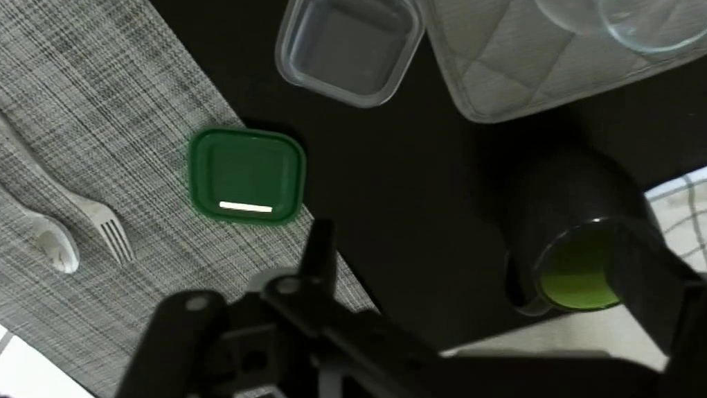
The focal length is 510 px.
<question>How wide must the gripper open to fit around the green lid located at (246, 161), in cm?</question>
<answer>Approx. 9.2 cm.</answer>
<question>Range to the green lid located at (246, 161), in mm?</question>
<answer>Approx. 406 mm.</answer>
